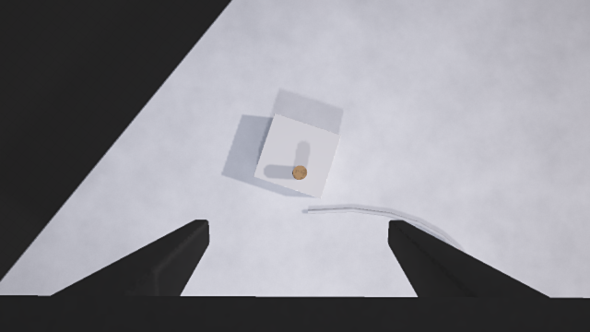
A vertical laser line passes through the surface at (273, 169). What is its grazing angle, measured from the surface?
90 deg
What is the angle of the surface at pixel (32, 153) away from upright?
90 deg
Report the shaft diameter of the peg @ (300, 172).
1.3 cm
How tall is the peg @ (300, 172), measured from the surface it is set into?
1.9 cm
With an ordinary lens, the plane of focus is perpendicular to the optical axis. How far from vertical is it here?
86 deg
